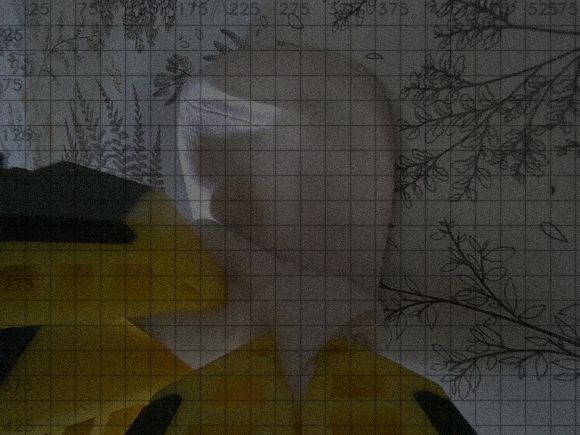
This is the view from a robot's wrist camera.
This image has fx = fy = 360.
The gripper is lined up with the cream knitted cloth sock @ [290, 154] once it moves 0.002 m to the left and 0.044 m up.
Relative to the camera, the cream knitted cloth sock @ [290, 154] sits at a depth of 0.105 m.
